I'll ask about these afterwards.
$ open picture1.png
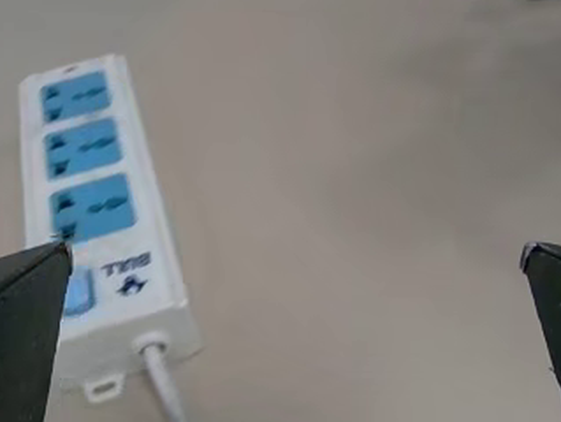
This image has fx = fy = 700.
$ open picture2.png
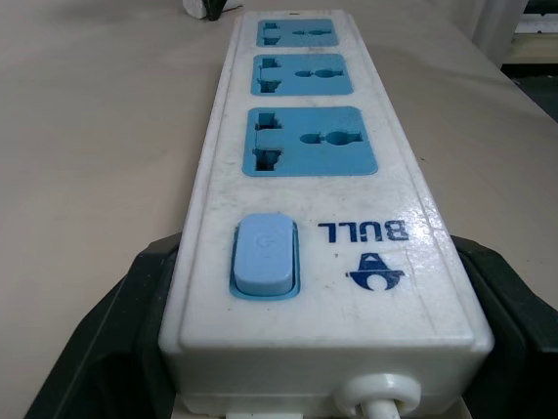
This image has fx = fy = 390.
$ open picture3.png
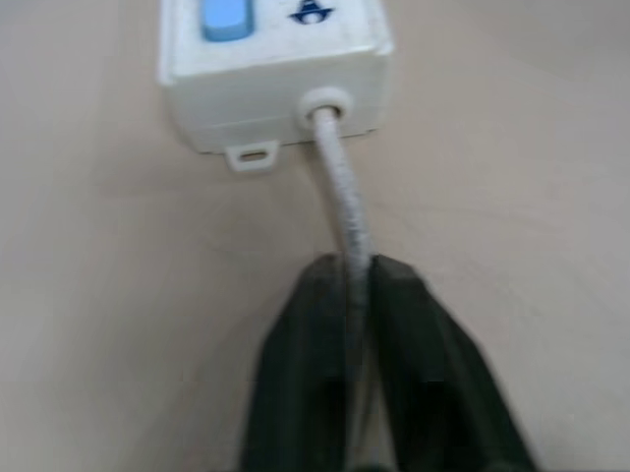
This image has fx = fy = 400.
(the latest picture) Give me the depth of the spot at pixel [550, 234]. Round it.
0.11 m.
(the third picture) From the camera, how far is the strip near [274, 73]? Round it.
0.10 m.
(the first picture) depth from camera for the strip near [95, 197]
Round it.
0.29 m.
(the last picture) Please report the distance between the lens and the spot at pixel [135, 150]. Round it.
0.13 m.
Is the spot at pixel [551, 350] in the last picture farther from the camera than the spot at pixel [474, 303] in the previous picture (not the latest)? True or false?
True.
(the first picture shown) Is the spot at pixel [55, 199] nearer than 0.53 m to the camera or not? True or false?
True.
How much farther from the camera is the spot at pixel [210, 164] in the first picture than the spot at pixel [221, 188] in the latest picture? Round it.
0.22 m.
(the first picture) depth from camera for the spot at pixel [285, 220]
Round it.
0.31 m.
